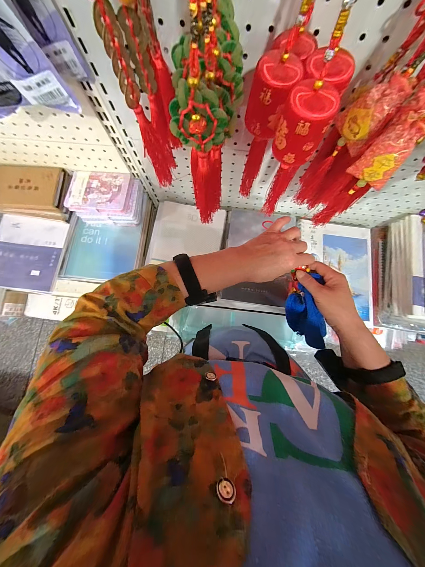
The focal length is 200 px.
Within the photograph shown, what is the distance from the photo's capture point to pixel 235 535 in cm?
13.4

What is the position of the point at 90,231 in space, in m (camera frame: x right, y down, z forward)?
(-0.327, -0.139, 0.542)

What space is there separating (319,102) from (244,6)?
0.14m

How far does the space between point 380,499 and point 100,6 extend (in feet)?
1.46

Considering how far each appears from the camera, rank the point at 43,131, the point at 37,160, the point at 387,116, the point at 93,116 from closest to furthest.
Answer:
the point at 387,116
the point at 93,116
the point at 43,131
the point at 37,160

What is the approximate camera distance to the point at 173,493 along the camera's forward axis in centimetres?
14.3

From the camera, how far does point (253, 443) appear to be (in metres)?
0.19

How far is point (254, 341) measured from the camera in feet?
1.24

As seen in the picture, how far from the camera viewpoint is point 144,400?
0.655 feet

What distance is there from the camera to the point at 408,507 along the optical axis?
16.5 cm

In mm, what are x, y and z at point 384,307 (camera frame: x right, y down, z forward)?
(462, 64, 541)

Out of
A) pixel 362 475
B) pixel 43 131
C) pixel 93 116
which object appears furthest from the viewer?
pixel 43 131

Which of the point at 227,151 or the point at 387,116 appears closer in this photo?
the point at 387,116

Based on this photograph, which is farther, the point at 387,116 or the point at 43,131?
the point at 43,131

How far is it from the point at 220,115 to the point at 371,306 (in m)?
0.59

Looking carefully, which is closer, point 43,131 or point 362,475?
point 362,475

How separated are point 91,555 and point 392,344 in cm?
98.0

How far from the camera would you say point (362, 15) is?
0.679 ft

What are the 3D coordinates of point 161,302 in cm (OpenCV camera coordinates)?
(-6.7, 2.4, 26.4)

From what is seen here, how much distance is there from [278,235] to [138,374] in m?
0.28

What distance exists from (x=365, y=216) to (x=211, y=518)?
2.265 ft

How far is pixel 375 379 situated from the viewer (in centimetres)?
31.7

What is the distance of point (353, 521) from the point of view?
0.16m
